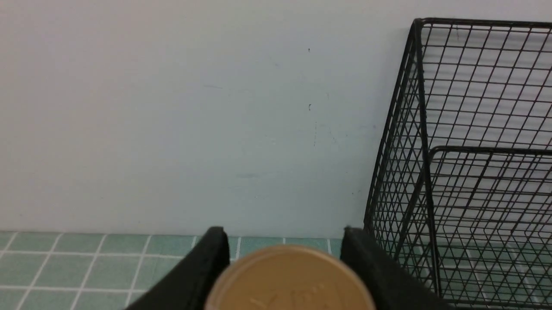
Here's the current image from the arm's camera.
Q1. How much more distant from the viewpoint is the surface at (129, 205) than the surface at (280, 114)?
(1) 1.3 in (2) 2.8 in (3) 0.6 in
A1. 2

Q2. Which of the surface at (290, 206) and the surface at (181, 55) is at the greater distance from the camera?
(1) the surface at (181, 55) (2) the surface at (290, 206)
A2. 2

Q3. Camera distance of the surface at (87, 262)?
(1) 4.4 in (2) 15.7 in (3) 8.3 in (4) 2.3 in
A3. 2

